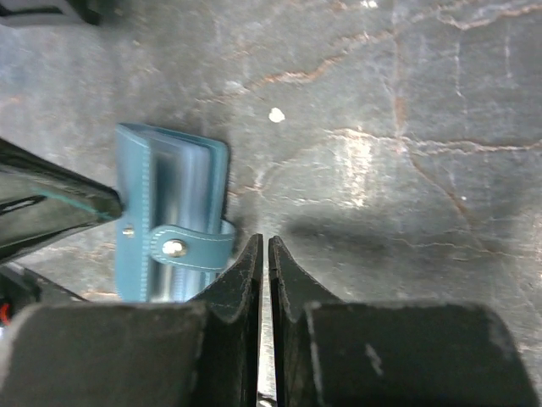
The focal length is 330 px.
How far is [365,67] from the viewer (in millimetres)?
125

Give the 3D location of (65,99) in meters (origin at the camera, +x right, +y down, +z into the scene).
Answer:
(-0.161, -0.083, 0.260)

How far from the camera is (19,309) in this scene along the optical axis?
376 mm

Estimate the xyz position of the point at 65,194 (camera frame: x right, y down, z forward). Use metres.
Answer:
(-0.100, -0.005, 0.161)

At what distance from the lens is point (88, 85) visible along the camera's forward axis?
238 millimetres

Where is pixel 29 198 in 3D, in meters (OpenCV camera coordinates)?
(-0.114, -0.003, 0.155)

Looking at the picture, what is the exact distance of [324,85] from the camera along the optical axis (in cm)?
13.5

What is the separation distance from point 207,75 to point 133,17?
73mm

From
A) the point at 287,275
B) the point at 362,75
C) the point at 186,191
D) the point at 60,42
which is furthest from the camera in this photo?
the point at 60,42

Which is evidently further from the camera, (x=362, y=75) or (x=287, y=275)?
(x=362, y=75)

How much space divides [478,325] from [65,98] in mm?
306

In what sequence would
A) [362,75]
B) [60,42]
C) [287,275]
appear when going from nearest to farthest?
[287,275] < [362,75] < [60,42]

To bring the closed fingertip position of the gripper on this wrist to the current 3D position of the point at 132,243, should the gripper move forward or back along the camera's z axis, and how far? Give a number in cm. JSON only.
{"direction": "forward", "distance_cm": 2.5}

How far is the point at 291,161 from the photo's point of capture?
150 millimetres

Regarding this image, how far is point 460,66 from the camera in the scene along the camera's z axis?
107 millimetres

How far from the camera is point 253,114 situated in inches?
6.22

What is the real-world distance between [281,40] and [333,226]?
84 mm

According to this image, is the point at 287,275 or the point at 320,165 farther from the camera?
the point at 320,165

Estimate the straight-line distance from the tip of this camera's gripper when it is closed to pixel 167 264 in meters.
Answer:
0.047

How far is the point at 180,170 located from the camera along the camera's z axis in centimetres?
16.2

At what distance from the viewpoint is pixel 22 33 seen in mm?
285

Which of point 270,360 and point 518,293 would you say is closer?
point 518,293

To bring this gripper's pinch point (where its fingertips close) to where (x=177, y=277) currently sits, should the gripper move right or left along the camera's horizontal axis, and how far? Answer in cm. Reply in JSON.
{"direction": "left", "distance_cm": 4.6}

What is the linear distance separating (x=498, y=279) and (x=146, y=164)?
14.6 centimetres

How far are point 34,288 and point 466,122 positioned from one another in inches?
16.62

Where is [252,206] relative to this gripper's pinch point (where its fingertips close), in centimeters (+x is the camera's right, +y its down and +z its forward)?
(-0.6, -1.7, 1.8)

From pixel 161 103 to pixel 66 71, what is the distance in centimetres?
11.8
